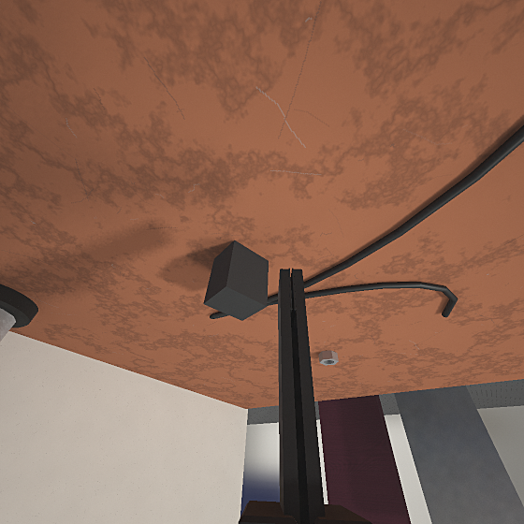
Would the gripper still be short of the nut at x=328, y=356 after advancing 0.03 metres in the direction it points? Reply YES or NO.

YES

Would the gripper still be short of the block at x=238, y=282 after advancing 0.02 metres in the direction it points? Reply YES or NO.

YES

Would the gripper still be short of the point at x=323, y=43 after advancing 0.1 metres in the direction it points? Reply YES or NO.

NO

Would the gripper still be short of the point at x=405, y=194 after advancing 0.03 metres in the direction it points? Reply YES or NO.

YES

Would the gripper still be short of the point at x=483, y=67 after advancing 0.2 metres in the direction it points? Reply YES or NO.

NO

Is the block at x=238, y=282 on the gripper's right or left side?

left

